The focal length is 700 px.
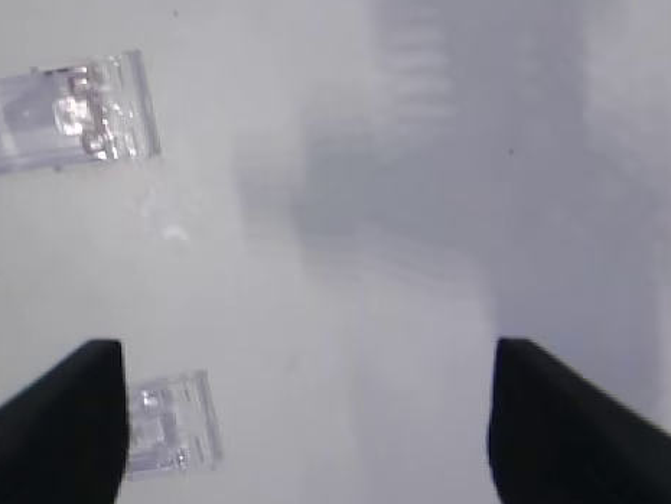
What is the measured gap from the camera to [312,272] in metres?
0.269

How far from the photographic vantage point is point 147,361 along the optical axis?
0.273 metres

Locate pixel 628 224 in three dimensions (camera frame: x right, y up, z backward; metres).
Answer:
(0.111, 0.010, -0.272)

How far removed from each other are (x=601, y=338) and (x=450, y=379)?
0.198 feet

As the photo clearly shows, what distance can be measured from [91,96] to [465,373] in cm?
17.6

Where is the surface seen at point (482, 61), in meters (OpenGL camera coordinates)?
(0.053, 0.069, -0.256)

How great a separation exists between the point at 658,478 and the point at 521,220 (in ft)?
0.652

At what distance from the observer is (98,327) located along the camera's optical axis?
26.9 cm

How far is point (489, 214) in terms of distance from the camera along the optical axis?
26.8 centimetres

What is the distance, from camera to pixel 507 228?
27.0 centimetres

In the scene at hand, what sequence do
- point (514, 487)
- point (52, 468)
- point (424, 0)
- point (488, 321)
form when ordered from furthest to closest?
point (488, 321), point (424, 0), point (514, 487), point (52, 468)

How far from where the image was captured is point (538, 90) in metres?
0.259

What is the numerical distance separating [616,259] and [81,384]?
8.97 inches

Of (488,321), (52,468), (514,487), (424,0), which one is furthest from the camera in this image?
(488,321)

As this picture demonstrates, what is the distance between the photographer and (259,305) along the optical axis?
27.1cm

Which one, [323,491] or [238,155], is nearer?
[238,155]

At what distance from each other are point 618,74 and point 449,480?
17.0 centimetres

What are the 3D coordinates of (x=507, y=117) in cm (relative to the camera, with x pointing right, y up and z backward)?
(6.3, 4.9, -26.1)

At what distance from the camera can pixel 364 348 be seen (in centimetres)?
27.7

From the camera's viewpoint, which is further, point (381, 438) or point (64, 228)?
point (381, 438)

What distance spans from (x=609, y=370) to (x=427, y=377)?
72 mm

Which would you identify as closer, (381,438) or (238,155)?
(238,155)

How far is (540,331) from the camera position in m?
0.280
